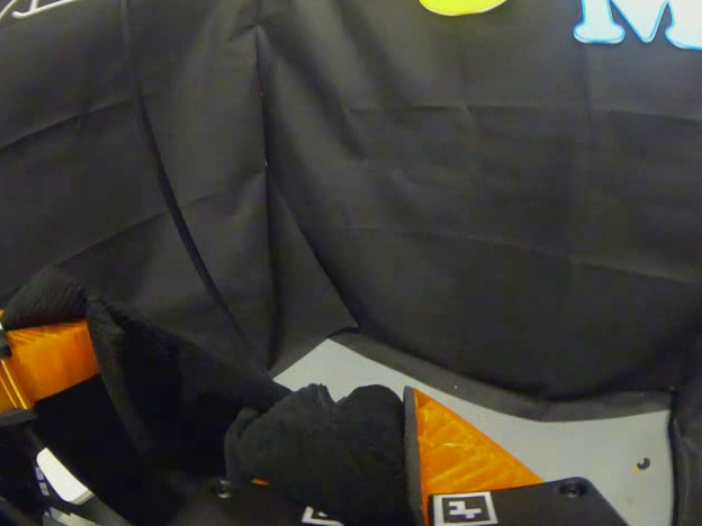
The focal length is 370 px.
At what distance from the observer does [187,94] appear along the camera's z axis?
32.25 inches

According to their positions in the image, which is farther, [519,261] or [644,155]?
[519,261]

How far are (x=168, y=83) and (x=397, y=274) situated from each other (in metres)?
0.876

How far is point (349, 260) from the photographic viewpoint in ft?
3.403

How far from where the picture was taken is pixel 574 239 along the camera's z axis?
64.5 centimetres

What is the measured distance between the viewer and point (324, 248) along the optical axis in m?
1.067

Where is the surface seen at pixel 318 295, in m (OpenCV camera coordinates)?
(-0.100, 0.113, 1.110)

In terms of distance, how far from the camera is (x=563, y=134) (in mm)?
581

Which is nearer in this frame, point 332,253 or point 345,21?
point 345,21

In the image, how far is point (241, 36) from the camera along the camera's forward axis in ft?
2.893

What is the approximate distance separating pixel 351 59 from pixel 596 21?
614 mm

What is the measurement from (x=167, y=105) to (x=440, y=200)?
77.5 cm

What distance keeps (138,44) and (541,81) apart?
1.020 m

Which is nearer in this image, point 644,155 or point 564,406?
point 644,155

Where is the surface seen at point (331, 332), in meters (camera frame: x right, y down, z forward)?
(-0.067, 0.254, 1.148)

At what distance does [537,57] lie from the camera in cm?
54.2

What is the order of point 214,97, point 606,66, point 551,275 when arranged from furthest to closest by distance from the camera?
point 214,97, point 551,275, point 606,66

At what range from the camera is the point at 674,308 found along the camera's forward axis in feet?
1.766

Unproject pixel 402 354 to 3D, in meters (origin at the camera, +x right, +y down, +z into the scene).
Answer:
(0.149, 0.316, 1.052)

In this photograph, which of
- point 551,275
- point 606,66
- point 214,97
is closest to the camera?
point 606,66

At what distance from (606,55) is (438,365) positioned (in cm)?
99.5

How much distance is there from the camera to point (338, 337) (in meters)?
1.149

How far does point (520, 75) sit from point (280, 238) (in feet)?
2.634
